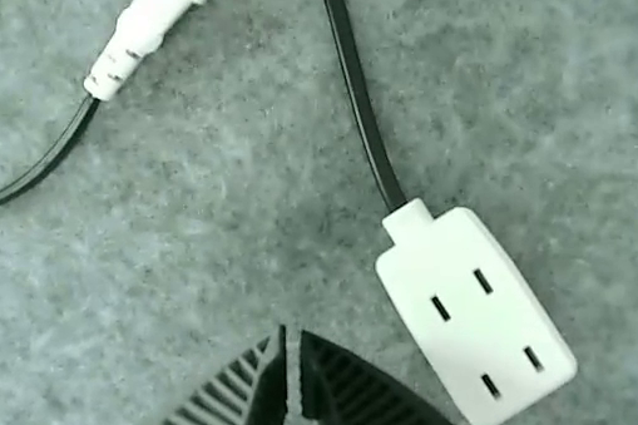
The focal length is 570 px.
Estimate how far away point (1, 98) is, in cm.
12.3
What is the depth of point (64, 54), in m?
0.121
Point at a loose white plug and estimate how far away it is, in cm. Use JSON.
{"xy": [153, 11], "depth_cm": 11.3}
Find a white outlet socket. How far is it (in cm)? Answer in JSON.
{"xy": [476, 316], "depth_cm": 12.2}
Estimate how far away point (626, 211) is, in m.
0.130
